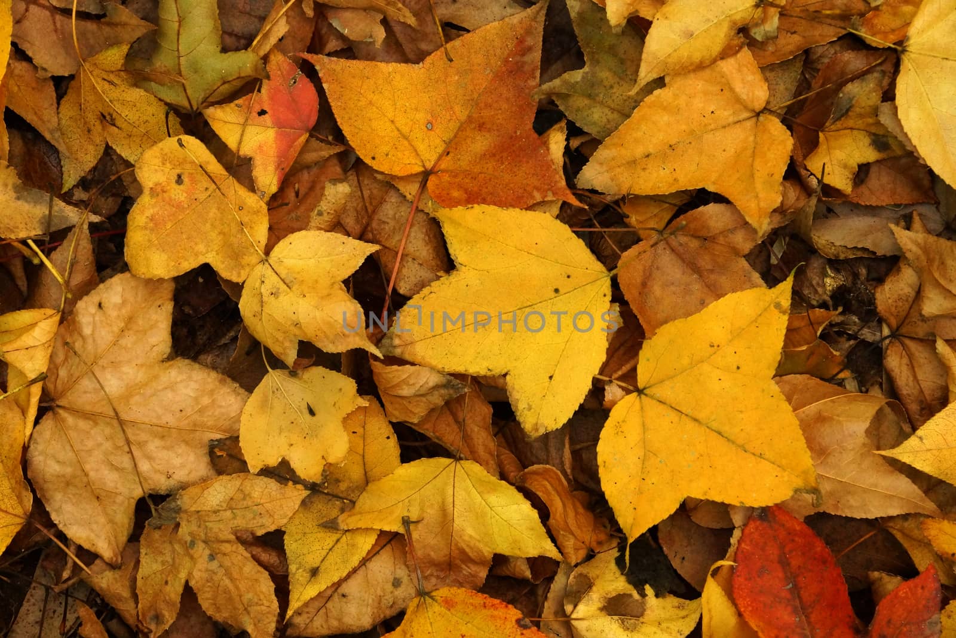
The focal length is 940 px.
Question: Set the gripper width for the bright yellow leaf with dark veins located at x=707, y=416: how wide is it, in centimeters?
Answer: approx. 5.8 cm

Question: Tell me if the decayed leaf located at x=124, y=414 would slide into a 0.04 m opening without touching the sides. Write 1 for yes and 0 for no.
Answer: 0

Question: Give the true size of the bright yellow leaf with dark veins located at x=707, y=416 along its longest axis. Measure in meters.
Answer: approx. 0.084 m

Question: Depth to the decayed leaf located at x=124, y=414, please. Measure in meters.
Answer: approx. 0.272 m

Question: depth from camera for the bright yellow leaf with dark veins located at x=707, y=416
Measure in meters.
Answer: approx. 0.258 m

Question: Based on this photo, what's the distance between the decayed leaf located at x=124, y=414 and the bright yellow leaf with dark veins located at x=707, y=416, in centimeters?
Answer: approx. 16.7 cm

